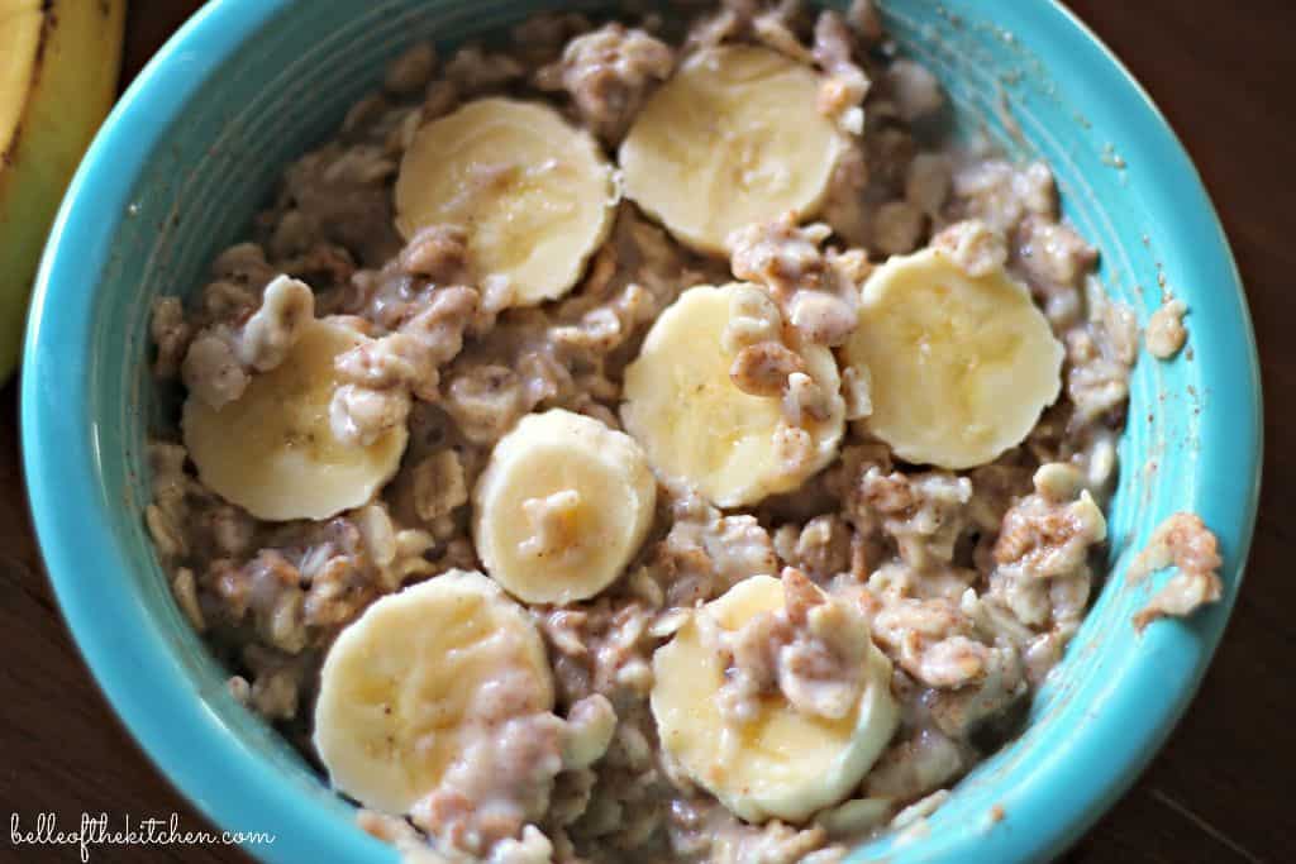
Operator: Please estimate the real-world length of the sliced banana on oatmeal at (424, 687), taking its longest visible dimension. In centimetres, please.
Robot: 3.0 centimetres
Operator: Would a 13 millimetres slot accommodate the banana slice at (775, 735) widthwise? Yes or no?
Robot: No
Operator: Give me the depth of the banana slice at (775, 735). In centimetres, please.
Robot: 25.5 centimetres
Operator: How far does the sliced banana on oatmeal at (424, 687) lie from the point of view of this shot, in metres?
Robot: 0.255 metres
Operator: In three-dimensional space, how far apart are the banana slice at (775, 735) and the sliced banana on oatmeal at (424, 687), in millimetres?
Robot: 43 millimetres
